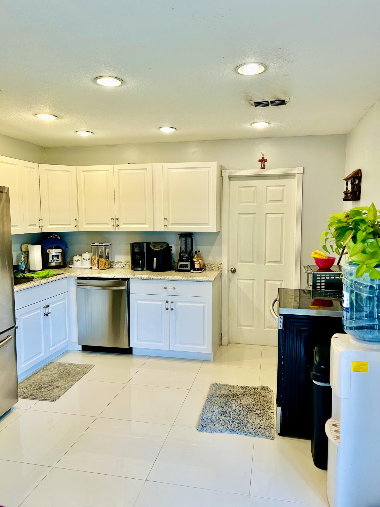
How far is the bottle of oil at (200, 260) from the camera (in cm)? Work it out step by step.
Edge pixels: (199, 250), (201, 270)
Physical size ≈ 24.1 cm
Size in the image = sqrt((201 - 199)^2 + (270 - 250)^2) = 20 px
Focal length ≈ 380 px
Distance = focal length * physical size / size in the image = 380 * 24.1 / 20 = 457.9 cm
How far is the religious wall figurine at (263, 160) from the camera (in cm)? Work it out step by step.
Edge pixels: (262, 152), (263, 169)
Physical size ≈ 18.8 cm
Size in the image = sqrt((263 - 262)^2 + (169 - 152)^2) = 17 px
Distance = focal length * physical size / size in the image = 380 * 18.8 / 17 = 420.2 cm
